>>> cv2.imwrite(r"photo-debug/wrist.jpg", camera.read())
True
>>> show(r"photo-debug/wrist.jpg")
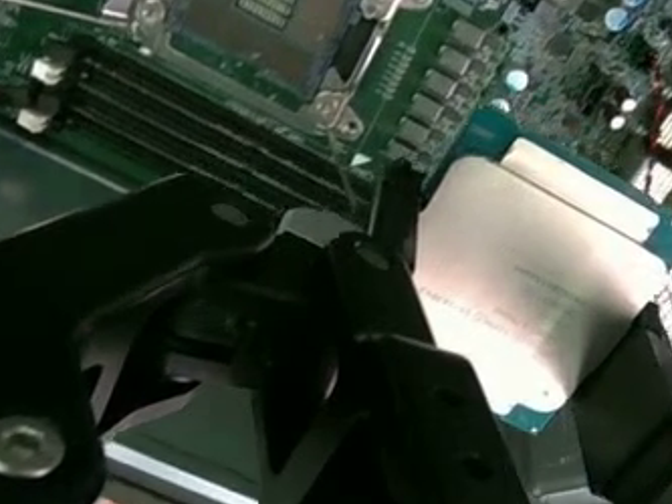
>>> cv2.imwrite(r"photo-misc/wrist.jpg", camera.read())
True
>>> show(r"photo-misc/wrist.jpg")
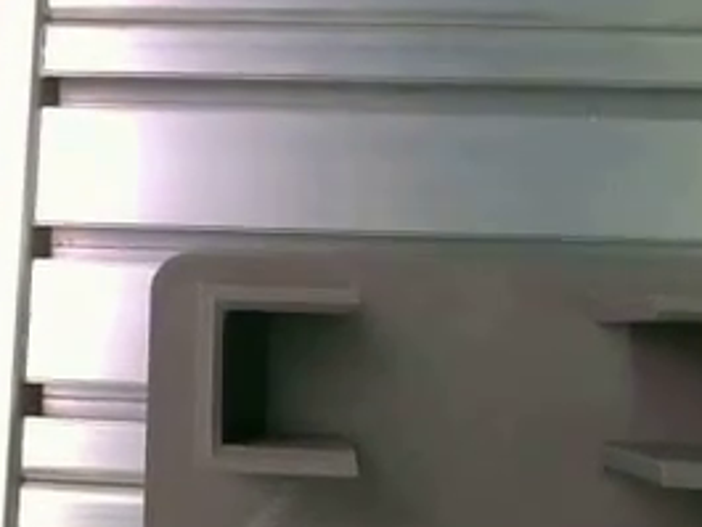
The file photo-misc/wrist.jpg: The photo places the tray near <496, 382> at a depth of 26 centimeters.
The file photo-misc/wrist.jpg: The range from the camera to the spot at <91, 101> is 26 centimeters.
